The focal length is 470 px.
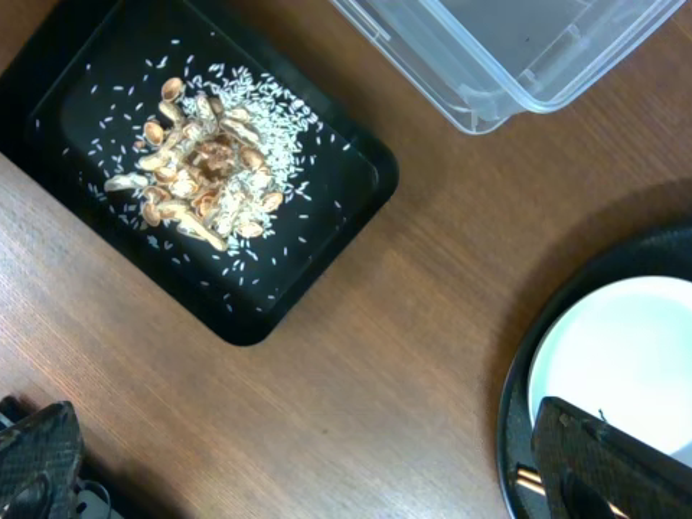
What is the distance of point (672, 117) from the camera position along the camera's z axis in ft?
1.29

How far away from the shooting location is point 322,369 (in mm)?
394

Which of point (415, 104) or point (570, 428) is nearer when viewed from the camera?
point (570, 428)

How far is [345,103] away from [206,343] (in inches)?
8.96

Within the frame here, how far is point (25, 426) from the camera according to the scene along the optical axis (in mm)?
75

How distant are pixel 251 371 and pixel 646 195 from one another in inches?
14.02

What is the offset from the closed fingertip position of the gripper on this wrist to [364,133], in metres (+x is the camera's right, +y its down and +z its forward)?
(0.021, -0.130, 0.263)

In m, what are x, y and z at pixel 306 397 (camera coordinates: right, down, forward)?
(-0.034, 0.117, 0.396)

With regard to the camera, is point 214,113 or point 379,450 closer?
point 214,113

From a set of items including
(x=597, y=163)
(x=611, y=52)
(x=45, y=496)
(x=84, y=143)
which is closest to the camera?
(x=45, y=496)

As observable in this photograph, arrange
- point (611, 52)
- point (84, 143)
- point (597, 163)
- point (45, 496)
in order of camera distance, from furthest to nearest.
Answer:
point (597, 163) > point (84, 143) > point (611, 52) > point (45, 496)

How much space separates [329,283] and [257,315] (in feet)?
0.21

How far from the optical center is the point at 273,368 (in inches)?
15.41

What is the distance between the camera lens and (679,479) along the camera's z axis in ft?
0.21

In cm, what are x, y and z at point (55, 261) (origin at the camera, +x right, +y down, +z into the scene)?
(-24.2, 0.2, 37.1)

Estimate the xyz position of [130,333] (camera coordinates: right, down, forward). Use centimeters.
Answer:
(-18.2, 6.2, 38.1)

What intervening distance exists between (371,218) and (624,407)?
268 millimetres

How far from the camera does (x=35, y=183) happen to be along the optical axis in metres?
0.36

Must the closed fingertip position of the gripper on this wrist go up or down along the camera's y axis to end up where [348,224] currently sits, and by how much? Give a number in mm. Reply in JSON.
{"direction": "up", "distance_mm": 63}

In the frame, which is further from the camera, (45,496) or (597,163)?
(597,163)

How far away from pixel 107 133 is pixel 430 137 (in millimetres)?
259

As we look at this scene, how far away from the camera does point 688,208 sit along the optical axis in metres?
0.40

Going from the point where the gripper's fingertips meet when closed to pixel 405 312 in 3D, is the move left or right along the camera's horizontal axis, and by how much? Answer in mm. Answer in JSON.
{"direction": "right", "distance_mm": 57}

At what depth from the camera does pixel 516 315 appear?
1.312 feet

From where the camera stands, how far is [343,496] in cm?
40.7

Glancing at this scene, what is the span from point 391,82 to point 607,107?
0.17 m

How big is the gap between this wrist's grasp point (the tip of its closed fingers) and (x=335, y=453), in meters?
0.34
